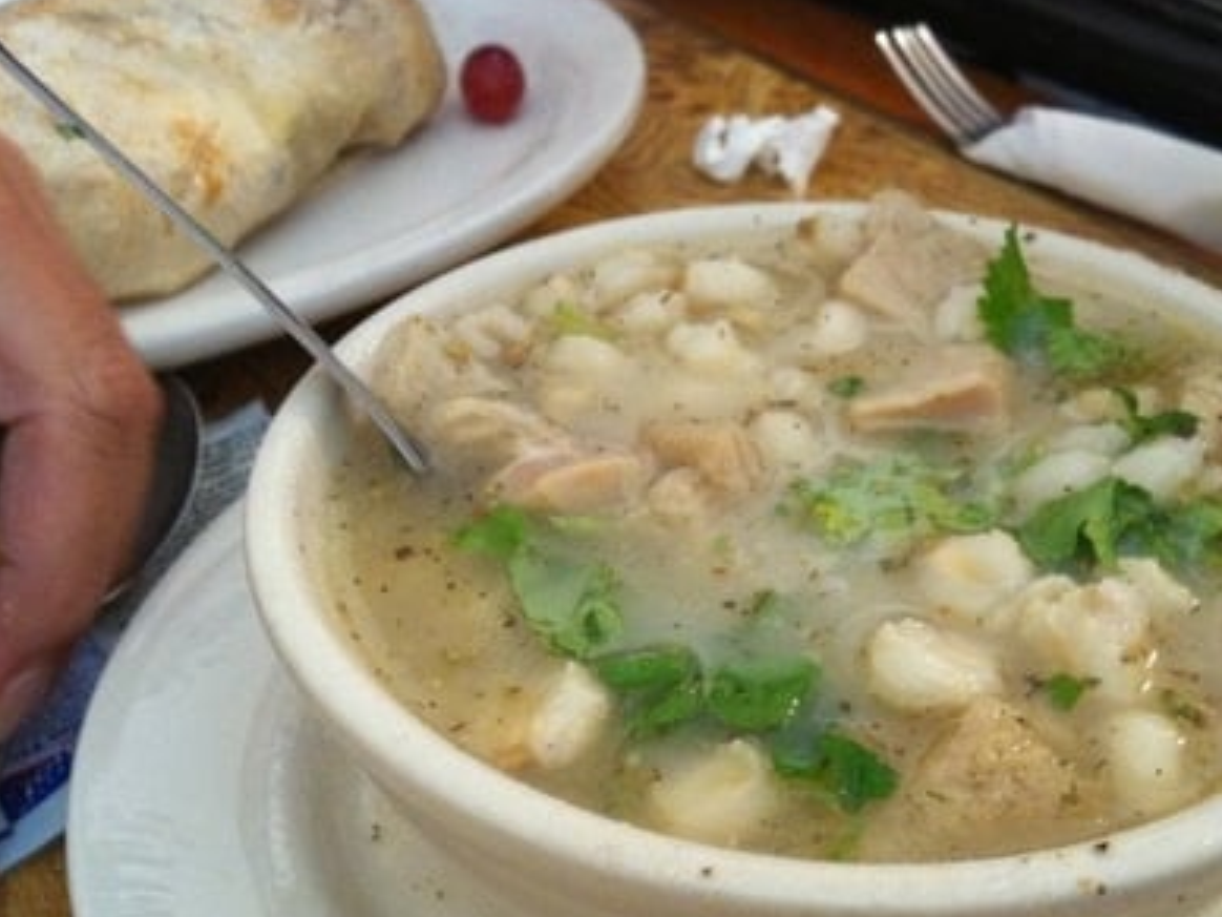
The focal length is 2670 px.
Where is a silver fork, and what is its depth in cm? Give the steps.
Location: (940, 83)
Edges: (889, 29), (984, 133)
Size in the image = √((984 - 889)² + (133 - 29)²) = 141 px
Real size ≈ 3.2 cm
Depth = focal length · real size / size in the image = 2670 · 3.2 / 141 = 60.6 cm
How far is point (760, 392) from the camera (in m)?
0.431
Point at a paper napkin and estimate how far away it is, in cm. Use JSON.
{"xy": [1157, 178], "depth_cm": 57.6}
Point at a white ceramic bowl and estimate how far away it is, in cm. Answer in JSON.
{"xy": [851, 905], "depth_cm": 33.8}
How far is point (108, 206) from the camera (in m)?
0.528
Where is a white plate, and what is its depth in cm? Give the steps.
Location: (426, 171)
Edges: (124, 316), (634, 39)
Size in the image = √((634 - 124)² + (316 - 39)²) = 580 px
Real size ≈ 13.0 cm
Depth = focal length · real size / size in the image = 2670 · 13.0 / 580 = 59.8 cm
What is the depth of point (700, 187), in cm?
60.8
